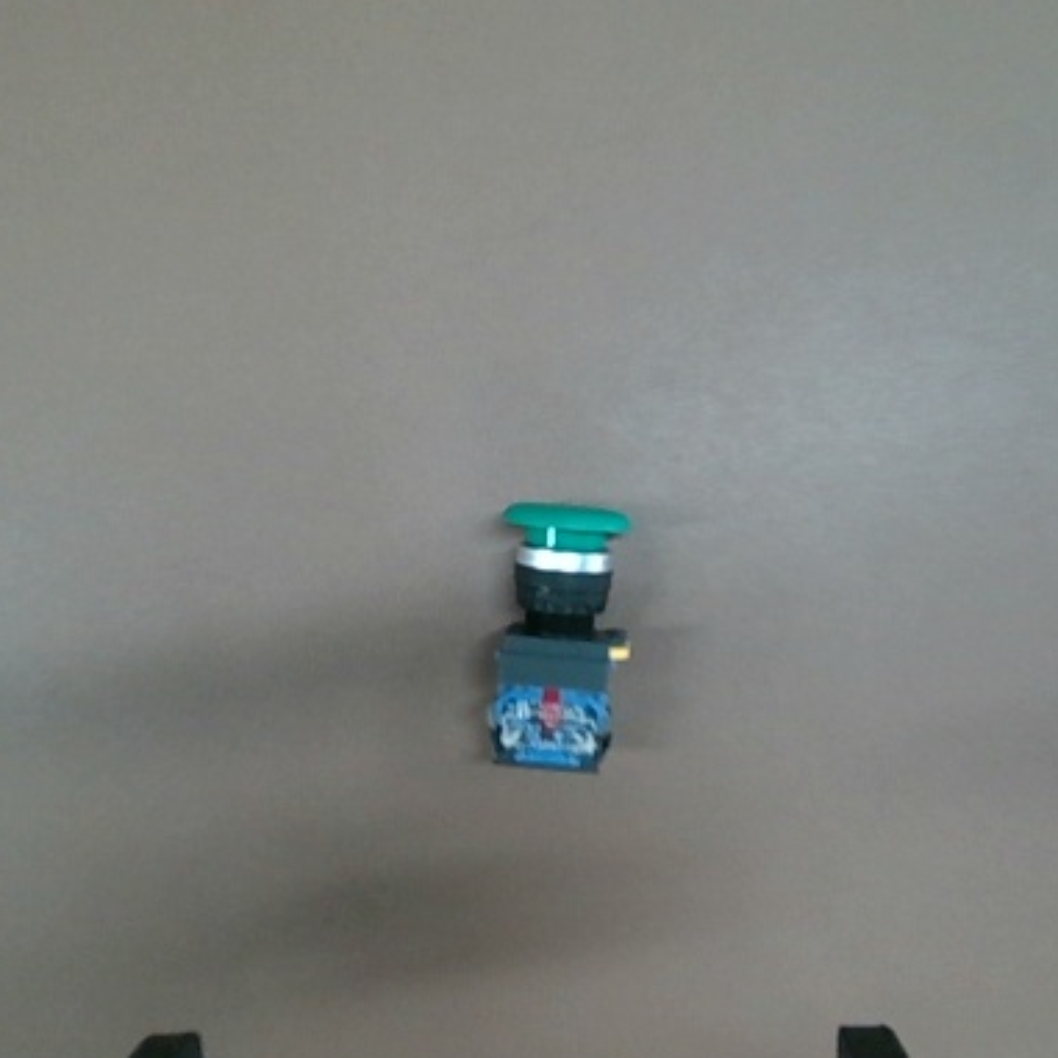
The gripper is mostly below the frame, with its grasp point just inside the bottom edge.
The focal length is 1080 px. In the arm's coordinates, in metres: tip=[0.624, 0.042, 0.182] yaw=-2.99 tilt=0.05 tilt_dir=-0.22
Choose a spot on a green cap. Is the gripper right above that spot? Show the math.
Green cap: at (551, 526)
Going straight down, the gripper lands at: (578, 787)
Error right in the picture ≈ -0.007 m
Error up in the picture ≈ 0.083 m
Picture right, in the arm's axes = (cos(yaw), sin(yaw)) = (cos(-2.99), sin(-2.99)) = (-0.989, -0.151)
Picture up, in the arm's axes = (-sin(yaw), cos(yaw)) = (0.151, -0.989)
Move = error right × picture right + error up × picture up = -0.007 × (-0.989, -0.151) + 0.083 × (0.151, -0.989) = (0.019, -0.081) m
Target = tip + move = (0.624, 0.042) + (0.019, -0.081) = (0.643, -0.039) m
Distance to move = √(0.019² + (-0.081)²) = 0.083 m
Lined up (within 0.02 m)? 0.083 ≥ 0.02, so no
